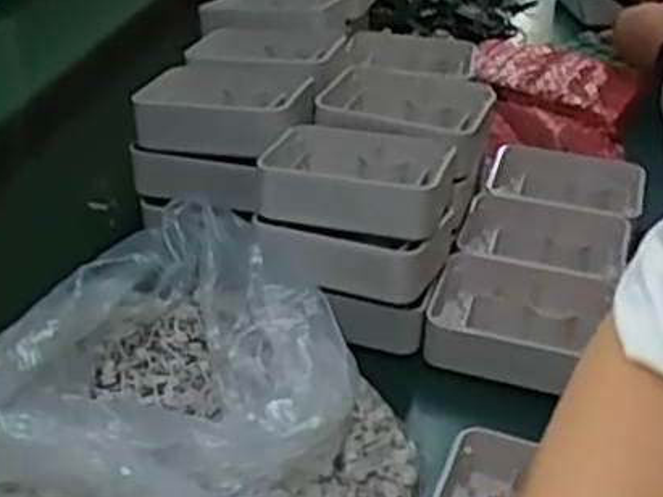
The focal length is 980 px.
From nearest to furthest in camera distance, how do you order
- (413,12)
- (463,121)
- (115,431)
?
(115,431) < (463,121) < (413,12)

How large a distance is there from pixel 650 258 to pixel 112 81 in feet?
2.756

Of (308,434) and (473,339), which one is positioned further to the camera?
(473,339)

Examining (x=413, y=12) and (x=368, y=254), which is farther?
(x=413, y=12)

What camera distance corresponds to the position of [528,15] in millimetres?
1319

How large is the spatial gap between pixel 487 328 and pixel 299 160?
0.575 ft

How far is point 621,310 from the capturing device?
0.335 metres

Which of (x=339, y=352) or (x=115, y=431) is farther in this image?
(x=339, y=352)

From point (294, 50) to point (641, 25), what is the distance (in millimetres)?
441

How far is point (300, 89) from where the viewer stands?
76.6 centimetres

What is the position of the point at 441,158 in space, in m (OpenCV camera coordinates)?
(0.077, -0.063, 0.690)

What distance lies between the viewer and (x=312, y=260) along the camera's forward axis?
26.79 inches

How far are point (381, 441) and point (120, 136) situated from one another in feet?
1.557

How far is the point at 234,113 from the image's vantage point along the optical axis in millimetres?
722

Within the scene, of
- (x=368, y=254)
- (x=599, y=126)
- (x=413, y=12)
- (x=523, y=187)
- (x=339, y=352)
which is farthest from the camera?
(x=413, y=12)

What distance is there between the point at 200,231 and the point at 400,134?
164 mm

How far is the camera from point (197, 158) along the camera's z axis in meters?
0.751

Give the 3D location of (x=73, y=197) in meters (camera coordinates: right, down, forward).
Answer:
(-0.231, -0.045, 0.867)

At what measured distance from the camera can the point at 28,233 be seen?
81.8 centimetres

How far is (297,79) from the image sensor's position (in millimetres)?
789

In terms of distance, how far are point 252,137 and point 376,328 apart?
170 millimetres

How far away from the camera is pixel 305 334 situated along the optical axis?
612mm

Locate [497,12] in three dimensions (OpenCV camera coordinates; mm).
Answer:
(215, -306, 1276)
